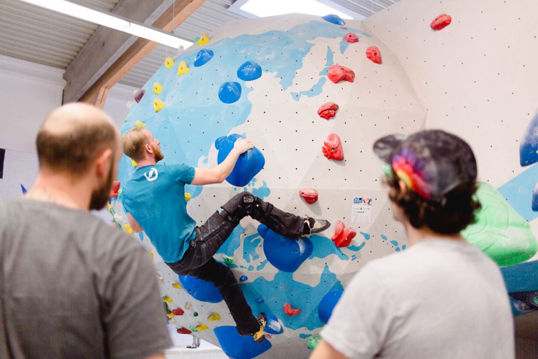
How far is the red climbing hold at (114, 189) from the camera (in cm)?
387.3
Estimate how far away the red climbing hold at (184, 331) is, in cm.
402.7
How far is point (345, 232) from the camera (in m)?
3.119
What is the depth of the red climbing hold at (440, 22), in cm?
361.1
